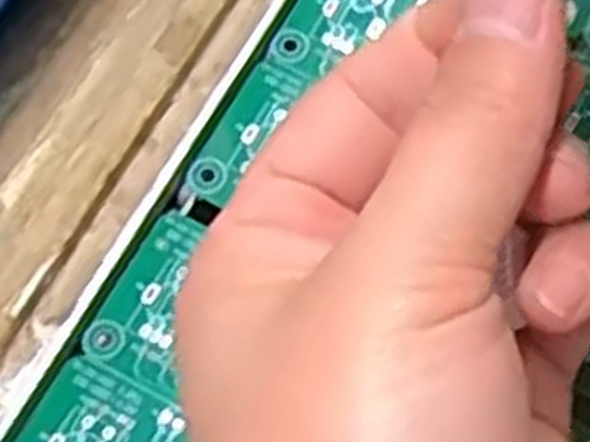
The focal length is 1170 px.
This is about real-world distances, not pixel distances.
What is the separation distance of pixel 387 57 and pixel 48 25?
96mm

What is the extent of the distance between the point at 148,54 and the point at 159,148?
0.021 meters

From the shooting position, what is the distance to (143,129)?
0.845ft

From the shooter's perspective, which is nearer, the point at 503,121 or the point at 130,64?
the point at 503,121

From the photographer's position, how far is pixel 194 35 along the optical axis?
266 mm

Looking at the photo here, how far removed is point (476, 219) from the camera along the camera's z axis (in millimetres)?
164

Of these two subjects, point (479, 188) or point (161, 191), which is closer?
point (479, 188)

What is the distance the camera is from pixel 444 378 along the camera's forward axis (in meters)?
0.152

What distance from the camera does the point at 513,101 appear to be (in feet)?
0.562

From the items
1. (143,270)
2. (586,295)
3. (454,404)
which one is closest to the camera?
(454,404)

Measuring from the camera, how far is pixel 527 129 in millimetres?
172

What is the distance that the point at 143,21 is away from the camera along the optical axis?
0.267m

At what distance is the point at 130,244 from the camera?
0.841 ft

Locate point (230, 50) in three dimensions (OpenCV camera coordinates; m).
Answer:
(-0.014, -0.039, 0.268)

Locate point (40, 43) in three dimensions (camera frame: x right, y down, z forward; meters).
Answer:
(-0.056, -0.039, 0.267)

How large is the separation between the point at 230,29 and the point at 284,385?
0.126 metres

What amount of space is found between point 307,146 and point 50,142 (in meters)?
0.080

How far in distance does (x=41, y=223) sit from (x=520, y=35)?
4.71 inches

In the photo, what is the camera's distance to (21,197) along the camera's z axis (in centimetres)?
25.4

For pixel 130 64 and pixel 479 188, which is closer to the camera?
pixel 479 188

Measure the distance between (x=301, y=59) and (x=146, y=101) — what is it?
38 millimetres

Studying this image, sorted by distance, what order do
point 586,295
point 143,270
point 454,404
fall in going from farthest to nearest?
1. point 143,270
2. point 586,295
3. point 454,404

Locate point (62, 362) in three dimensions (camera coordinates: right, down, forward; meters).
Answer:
(-0.049, 0.030, 0.249)
